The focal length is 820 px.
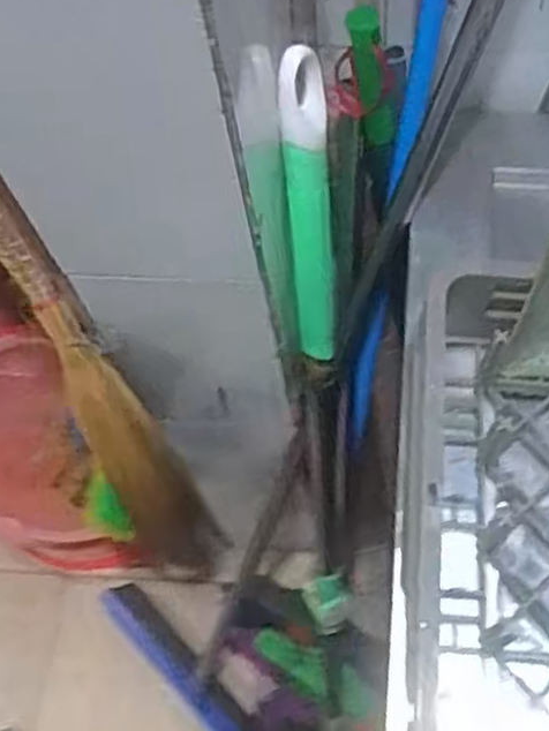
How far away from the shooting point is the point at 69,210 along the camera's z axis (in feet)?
1.749

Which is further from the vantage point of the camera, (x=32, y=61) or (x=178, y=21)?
(x=32, y=61)

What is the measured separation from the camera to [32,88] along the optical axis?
0.433 metres

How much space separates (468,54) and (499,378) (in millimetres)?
234

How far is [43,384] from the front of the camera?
1.312 meters

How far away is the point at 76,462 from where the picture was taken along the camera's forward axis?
126.9cm

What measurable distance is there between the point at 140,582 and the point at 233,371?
0.744 meters

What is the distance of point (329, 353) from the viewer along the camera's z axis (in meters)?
0.731

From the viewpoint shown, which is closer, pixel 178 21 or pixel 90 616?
pixel 178 21

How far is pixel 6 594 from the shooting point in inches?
56.76

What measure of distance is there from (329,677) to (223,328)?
2.401ft

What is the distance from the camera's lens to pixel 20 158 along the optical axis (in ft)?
1.615

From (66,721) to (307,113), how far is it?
1108 millimetres

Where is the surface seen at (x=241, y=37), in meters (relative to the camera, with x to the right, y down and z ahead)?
(-0.024, -0.227, 0.548)

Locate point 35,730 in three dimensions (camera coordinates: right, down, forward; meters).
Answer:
(-0.349, 0.531, 1.374)

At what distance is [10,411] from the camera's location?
1.291 meters

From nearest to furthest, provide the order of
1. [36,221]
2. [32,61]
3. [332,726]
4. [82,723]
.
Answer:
[32,61], [36,221], [332,726], [82,723]

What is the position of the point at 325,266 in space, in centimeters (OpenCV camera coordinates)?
(4.3, -8.4, 68.5)

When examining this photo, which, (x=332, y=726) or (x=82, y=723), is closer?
(x=332, y=726)

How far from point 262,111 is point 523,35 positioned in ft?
0.748

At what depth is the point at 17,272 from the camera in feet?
2.000

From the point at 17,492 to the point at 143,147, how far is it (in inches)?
33.55

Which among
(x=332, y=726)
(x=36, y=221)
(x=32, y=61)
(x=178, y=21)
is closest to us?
(x=178, y=21)
